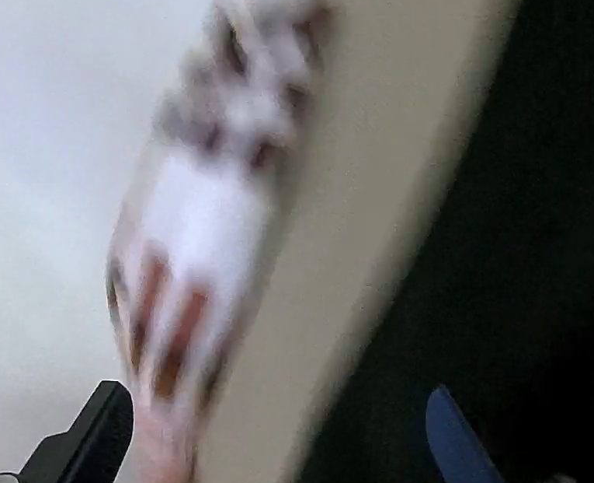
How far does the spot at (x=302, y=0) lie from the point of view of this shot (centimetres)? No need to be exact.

53 centimetres

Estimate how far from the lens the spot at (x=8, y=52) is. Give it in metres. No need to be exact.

0.49 metres

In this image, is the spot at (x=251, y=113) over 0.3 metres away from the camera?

Yes

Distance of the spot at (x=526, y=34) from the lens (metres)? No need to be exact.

0.19 metres

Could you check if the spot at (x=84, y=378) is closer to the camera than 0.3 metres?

No

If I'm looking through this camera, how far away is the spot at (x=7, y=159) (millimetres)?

556 millimetres

